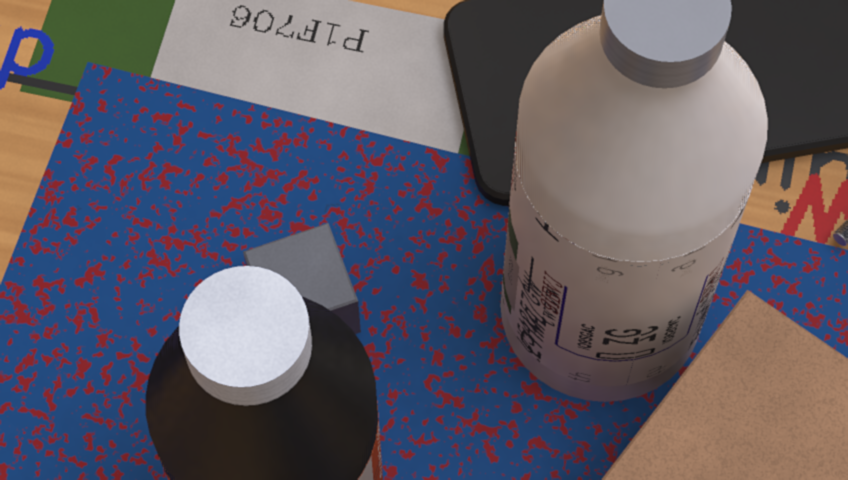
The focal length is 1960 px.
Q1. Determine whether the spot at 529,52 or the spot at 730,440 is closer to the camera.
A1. I'd say the spot at 730,440.

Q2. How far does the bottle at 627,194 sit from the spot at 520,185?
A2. Just about 4.4 centimeters.

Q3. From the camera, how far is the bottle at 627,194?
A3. Somewhere near 49.4 centimeters.

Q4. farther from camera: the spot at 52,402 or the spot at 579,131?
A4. The more distant is the spot at 52,402.

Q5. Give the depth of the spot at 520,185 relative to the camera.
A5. About 52.9 centimeters from the camera.

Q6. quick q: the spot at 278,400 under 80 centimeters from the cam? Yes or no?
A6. Yes.

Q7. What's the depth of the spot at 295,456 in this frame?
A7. It's roughly 47.9 centimeters from the lens.

